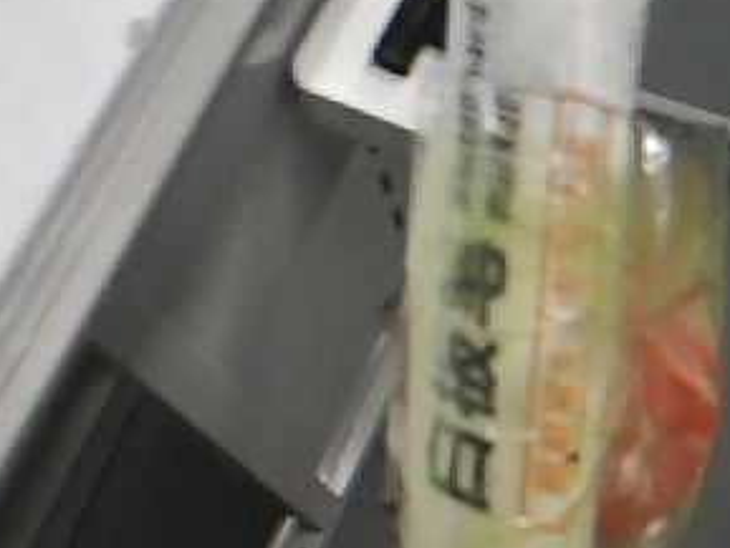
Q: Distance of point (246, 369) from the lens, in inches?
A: Approximately 18.8in.
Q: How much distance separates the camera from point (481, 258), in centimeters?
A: Approximately 9.4cm.
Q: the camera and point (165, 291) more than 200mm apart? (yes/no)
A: Yes.
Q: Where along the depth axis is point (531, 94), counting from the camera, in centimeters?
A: Approximately 9.2cm.
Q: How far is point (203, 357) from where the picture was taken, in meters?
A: Approximately 0.431m.
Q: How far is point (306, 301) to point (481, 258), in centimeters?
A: Approximately 43.2cm.
